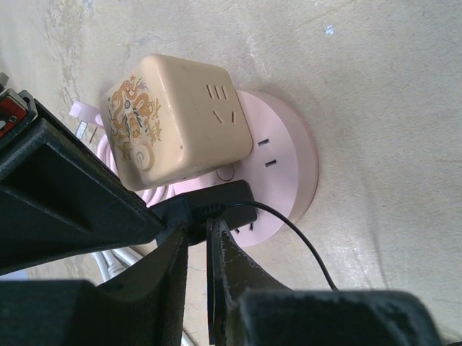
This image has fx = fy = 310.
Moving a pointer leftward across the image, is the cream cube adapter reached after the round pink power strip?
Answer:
yes
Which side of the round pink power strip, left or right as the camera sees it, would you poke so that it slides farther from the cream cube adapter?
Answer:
left
